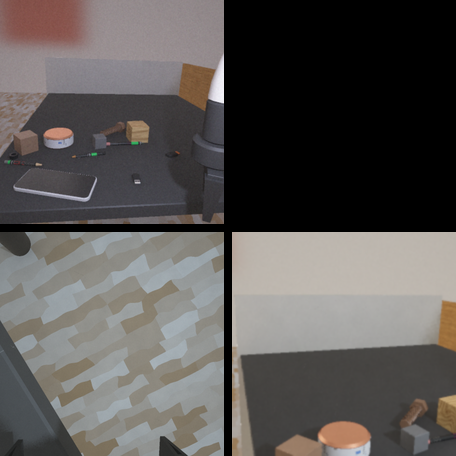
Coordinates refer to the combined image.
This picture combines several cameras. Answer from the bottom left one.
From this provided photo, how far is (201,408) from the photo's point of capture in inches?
43.66

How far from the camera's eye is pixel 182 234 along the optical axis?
98.3cm

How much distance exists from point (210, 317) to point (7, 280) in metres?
0.85

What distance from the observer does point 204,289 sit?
1030mm

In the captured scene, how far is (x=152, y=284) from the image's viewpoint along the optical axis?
39.14 inches

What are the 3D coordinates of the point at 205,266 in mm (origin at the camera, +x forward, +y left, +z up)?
(1016, -373, 314)

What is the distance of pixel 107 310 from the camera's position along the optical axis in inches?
38.62

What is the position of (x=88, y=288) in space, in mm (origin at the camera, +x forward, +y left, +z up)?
(956, 97, 227)

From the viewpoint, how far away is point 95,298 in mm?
967

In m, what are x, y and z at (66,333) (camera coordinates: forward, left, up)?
(0.969, 0.190, 0.044)

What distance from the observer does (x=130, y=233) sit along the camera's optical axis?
0.95 meters

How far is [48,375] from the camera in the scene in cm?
98.3

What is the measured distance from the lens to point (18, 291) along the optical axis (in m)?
0.92
